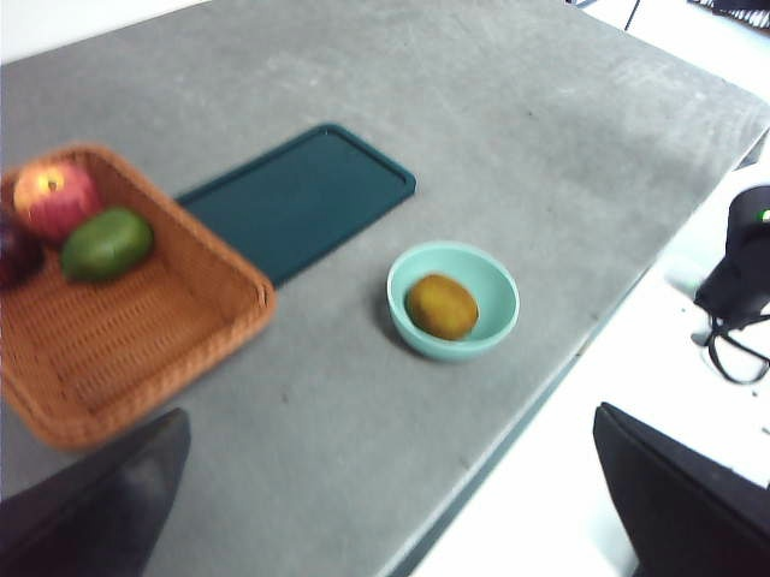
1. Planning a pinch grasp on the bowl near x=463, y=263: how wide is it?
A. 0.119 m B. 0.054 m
A
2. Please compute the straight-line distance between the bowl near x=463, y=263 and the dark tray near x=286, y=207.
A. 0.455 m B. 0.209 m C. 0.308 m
B
